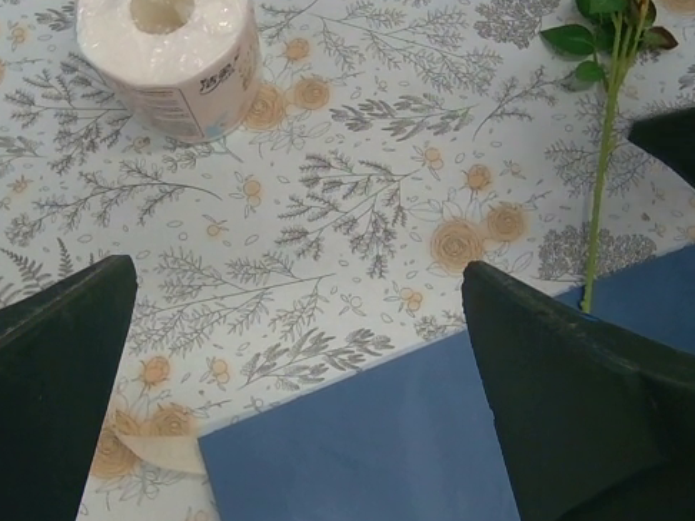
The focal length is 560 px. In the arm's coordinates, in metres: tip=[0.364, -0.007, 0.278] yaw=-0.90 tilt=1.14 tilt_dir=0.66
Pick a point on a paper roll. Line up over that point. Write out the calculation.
Paper roll: at (165, 9)
Where the gripper would land: (293, 325)
Offset right in the picture ≈ -0.082 m
Offset up in the picture ≈ 0.183 m
Picture right, in the arm's axes = (cos(yaw), sin(yaw)) = (cos(-0.90), sin(-0.90)) = (0.622, -0.783)
Picture up, in the arm's axes = (-sin(yaw), cos(yaw)) = (0.783, 0.622)
Move = offset right * picture right + offset up * picture up = -0.082 * (0.622, -0.783) + 0.183 * (0.783, 0.622) = (0.092, 0.178) m
Goal = tip + move = (0.364, -0.007) + (0.092, 0.178) = (0.456, 0.171) m
Length of the move = sqrt(0.092^2 + 0.178^2) = 0.200 m
Lined up to begin with (within 0.02 m)? 0.200 >= 0.02, so no
